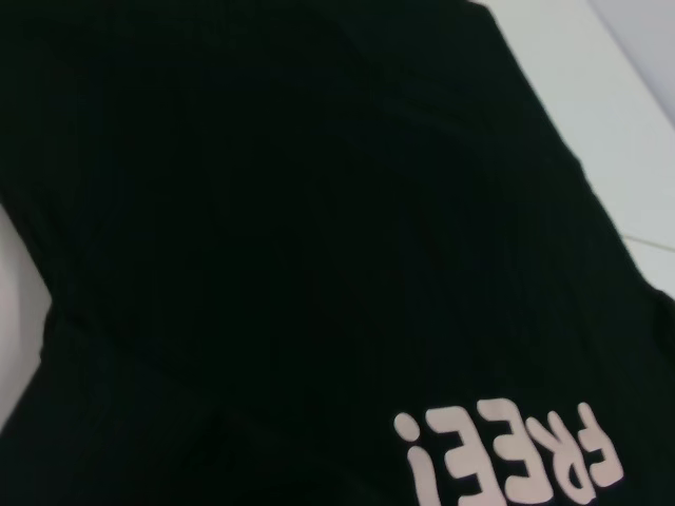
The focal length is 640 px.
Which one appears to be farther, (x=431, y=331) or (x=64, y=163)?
(x=431, y=331)

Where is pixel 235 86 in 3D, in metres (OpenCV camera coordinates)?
(-0.052, -0.094, 0.356)

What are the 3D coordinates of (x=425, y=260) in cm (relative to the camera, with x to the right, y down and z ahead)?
(5.5, 0.2, 37.1)

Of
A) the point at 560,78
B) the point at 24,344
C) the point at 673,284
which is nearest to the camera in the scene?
the point at 24,344

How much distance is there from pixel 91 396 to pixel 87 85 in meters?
0.15

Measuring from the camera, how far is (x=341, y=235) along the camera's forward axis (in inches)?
13.34

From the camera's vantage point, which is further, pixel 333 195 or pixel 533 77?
pixel 533 77

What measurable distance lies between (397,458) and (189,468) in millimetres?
96

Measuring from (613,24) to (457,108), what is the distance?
2.023ft

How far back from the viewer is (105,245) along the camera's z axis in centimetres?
25.1

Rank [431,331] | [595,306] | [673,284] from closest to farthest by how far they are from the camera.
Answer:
[431,331], [595,306], [673,284]

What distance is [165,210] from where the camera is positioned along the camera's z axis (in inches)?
10.97

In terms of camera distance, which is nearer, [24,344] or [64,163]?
[24,344]

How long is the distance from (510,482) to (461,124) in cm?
28.0

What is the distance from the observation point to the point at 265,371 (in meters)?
0.26

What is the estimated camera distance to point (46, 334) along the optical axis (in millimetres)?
217

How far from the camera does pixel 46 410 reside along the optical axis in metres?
0.20

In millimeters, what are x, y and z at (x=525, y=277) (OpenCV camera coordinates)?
(129, 14, 425)

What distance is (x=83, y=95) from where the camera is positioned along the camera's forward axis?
0.945 feet

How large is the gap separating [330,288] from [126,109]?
12.7 cm

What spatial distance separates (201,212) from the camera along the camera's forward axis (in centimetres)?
29.0

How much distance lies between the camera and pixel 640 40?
0.95m

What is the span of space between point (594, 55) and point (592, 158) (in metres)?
0.29
